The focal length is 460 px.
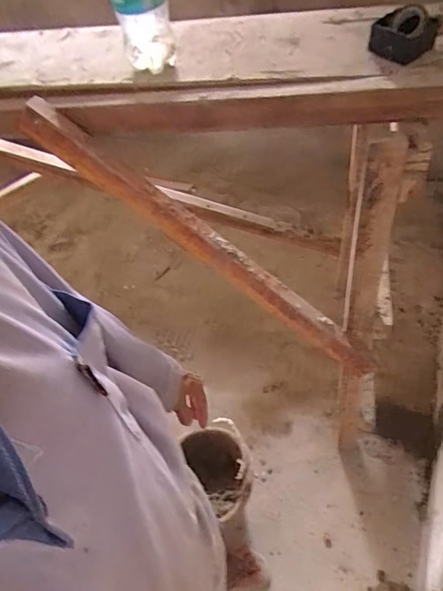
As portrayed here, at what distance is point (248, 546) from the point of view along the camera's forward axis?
118.5cm

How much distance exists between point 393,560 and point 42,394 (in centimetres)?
122.7

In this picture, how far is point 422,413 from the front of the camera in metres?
1.352

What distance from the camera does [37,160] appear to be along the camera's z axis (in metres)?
1.201

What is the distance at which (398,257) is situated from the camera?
5.607 feet

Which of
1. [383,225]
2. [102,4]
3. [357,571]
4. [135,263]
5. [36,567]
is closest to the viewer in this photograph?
[36,567]

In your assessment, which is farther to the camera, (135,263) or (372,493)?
(135,263)

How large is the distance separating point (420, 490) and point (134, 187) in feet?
3.570

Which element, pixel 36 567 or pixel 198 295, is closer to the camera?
pixel 36 567

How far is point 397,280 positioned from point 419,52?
109.0cm

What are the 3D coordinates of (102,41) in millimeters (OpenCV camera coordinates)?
(-201, -427, 774)

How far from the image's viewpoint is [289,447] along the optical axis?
133.3 cm

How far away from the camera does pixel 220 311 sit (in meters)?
1.663

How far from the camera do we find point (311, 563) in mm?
1155

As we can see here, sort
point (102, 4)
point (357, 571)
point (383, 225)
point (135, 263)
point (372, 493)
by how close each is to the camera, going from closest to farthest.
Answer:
point (383, 225) → point (357, 571) → point (372, 493) → point (102, 4) → point (135, 263)

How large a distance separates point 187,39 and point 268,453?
106.9cm

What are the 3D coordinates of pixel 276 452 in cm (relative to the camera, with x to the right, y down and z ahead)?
(16.1, 45.6, 132.7)

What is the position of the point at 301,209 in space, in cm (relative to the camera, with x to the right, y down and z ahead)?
(32.8, -35.3, 187.5)

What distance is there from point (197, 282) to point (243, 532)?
33.65 inches

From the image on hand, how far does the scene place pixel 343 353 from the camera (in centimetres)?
95.4

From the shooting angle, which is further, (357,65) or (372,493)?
(372,493)

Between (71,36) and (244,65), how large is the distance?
12.52 inches

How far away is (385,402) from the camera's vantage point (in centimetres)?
139.0
